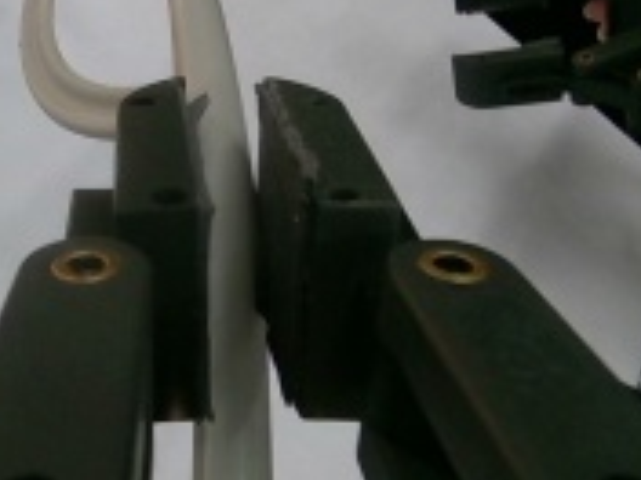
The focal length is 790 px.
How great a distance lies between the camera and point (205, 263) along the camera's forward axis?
8.7cm

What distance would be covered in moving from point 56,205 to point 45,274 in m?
0.21

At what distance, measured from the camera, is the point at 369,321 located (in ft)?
0.30

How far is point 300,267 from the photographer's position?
3.50 inches

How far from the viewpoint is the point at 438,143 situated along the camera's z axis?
15.92 inches

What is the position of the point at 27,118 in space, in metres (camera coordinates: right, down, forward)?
(-0.110, -0.046, 0.284)

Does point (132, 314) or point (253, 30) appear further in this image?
point (253, 30)

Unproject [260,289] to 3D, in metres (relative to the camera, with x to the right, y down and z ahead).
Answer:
(-0.008, 0.006, 0.105)

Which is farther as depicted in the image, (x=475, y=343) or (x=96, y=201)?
(x=96, y=201)

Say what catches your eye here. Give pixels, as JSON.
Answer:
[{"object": "hanger", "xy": [209, 60]}]

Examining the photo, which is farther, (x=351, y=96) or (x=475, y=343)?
(x=351, y=96)

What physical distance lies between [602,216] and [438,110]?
10.5 centimetres

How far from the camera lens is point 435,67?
43.5cm

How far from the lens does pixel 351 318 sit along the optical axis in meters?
0.09

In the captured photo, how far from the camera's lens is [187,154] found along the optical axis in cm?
9.5

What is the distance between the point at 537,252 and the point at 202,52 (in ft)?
1.00

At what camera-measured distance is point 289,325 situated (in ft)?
0.31

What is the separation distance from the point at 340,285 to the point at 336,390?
0.01 meters
